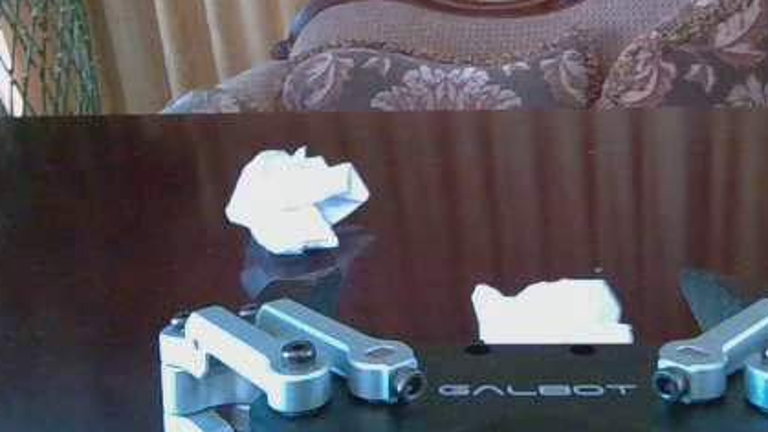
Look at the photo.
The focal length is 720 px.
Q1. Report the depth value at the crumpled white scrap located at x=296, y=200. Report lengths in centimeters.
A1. Estimated at 36.0 cm.

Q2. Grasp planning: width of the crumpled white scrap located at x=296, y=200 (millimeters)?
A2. It measures about 55 mm.

